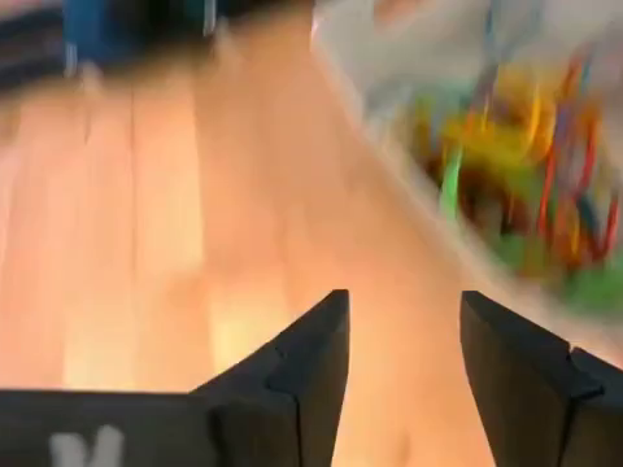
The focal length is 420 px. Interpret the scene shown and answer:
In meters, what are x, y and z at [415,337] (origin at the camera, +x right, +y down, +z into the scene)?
(0.053, 0.053, 0.209)

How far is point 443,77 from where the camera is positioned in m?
0.260

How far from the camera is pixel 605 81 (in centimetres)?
20.6

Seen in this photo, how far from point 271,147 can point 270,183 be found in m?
0.027

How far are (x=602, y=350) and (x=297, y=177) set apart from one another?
189 millimetres

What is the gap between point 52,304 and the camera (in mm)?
274

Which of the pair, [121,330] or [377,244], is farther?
[121,330]

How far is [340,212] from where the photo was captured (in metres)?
0.247

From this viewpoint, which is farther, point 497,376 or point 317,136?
point 317,136

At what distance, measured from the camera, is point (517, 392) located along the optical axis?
0.072 meters

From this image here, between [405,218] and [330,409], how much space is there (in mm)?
169

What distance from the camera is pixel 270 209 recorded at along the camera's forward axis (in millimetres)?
260

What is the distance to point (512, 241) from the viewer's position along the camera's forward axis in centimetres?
19.2

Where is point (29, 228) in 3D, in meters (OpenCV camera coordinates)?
(-0.189, -0.003, 0.303)

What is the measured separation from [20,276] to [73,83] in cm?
15.7

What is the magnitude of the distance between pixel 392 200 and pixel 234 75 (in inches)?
6.09

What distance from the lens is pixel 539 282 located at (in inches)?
7.58

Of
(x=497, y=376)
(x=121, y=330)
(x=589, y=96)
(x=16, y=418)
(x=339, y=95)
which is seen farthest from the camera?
(x=339, y=95)

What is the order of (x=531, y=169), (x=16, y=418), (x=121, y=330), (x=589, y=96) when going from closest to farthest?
(x=16, y=418) < (x=531, y=169) < (x=589, y=96) < (x=121, y=330)

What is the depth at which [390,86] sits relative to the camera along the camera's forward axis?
0.259 meters

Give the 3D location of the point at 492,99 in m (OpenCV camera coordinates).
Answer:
(0.097, -0.072, 0.215)

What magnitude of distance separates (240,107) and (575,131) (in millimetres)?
211

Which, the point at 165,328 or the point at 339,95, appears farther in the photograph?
the point at 339,95
